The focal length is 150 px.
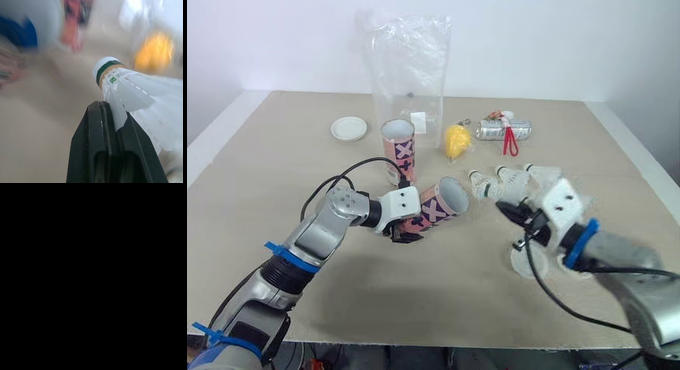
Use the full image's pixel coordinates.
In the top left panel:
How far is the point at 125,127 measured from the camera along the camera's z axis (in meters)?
0.065

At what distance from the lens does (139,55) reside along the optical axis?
344 mm

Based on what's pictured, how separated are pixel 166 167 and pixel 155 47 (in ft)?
0.807

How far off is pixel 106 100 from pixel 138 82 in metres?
0.029

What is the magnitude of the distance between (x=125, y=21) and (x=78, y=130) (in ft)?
1.308

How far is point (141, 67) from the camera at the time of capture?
0.343 metres

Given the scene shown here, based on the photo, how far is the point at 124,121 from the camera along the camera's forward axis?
0.067 m

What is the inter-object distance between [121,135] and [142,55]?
12.37 inches

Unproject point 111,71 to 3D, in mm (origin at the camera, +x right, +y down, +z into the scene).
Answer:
(14, -14, 108)

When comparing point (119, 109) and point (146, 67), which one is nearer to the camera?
point (119, 109)

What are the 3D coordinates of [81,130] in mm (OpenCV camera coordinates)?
(-4, 17, 66)

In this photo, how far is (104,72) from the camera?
4.34 inches

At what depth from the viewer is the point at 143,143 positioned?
0.197ft

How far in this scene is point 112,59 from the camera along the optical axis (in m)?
0.120

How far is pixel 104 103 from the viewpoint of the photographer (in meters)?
0.081
